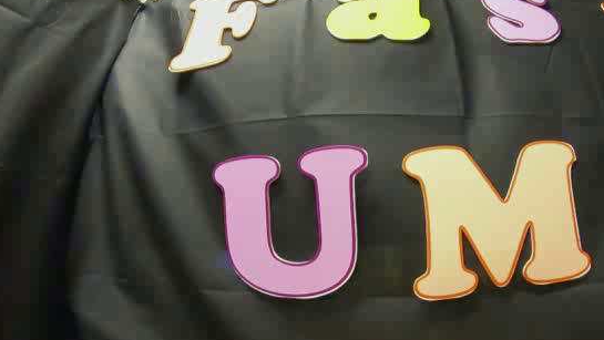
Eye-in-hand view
Query: Is point x=273, y=331 or is point x=229, y=136 the farther one from the camera?
Result: Point x=229, y=136.
Query: Work out how far point x=286, y=188 is from the camera's viewpoint. No need to be exact.
Result: 25 inches.
Query: Give the depth of point x=325, y=163 relative to the camera. No need to be exact.
Result: 24 inches.
Query: does point x=579, y=291 sit closer to the lens than point x=447, y=62 does
Answer yes or no.
Result: Yes.
Query: Estimate the distance from the camera to point x=232, y=172. No need to be exact.
Result: 27 inches.
